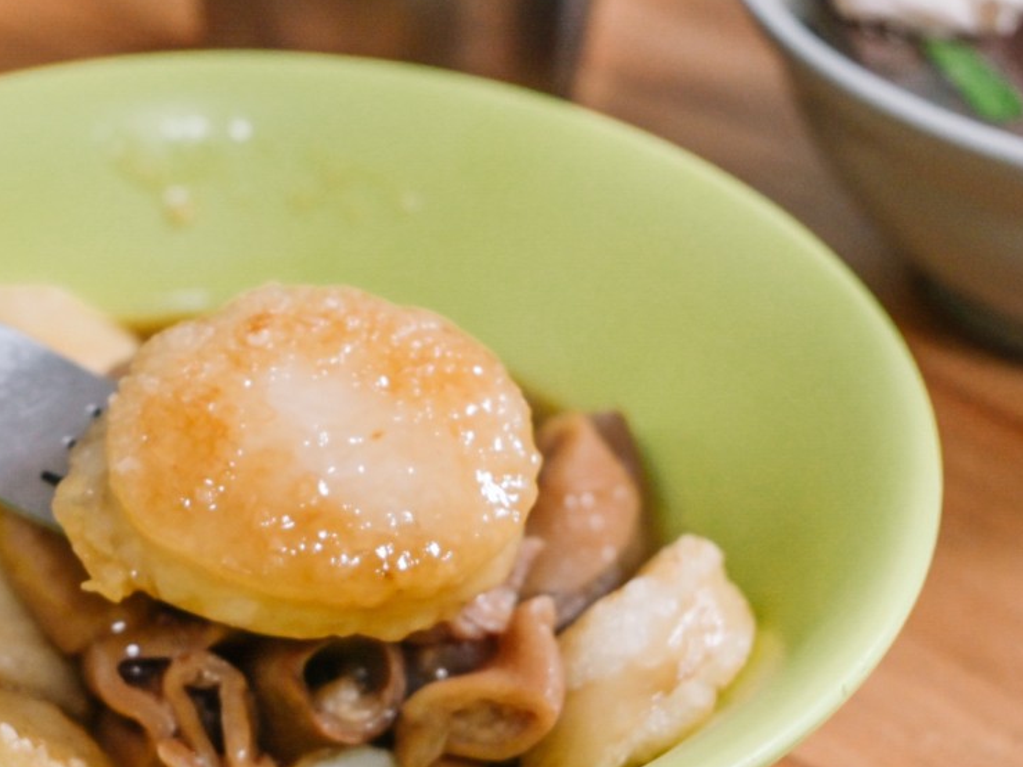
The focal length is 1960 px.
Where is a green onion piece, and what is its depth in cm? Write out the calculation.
Location: (976, 79)
Edges: (928, 38), (1020, 118)
Size in the image = √((1020 - 928)² + (118 - 38)²) = 122 px
True size ≈ 1.7 cm
Depth = focal length · true size / size in the image = 1960 · 1.7 / 122 = 27.3 cm
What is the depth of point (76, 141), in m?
0.26
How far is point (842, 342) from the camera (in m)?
0.22
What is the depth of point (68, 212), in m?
0.27
